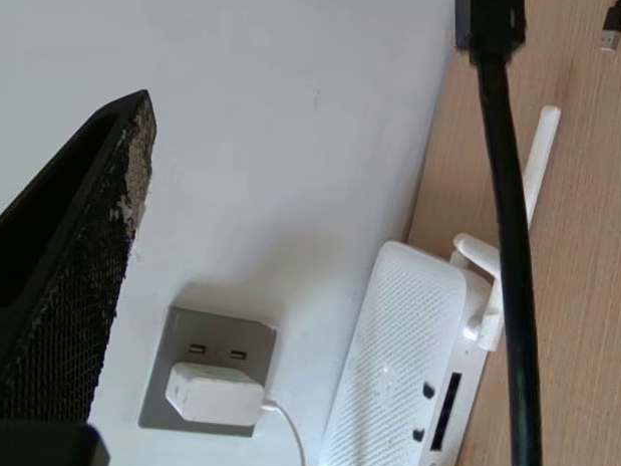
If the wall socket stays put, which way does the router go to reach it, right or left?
Left
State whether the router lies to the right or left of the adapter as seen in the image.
Right
